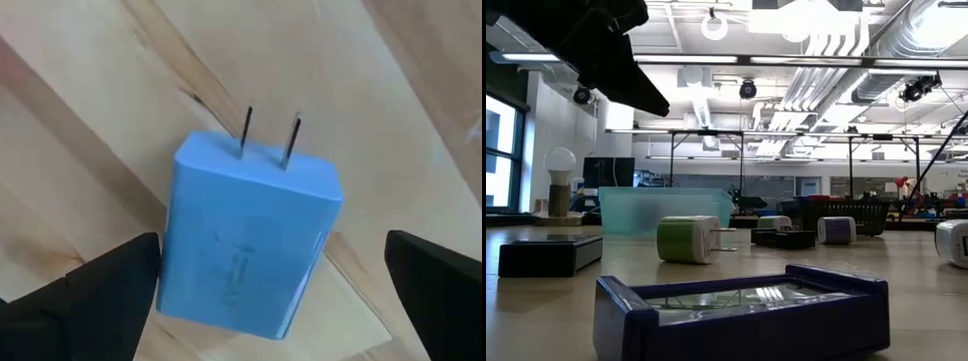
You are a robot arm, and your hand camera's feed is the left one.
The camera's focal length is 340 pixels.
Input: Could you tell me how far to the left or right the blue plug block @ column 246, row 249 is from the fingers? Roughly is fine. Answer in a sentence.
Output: The left-right offset of the blue plug block @ column 246, row 249 with respect to the end effector is 1 cm to the left.
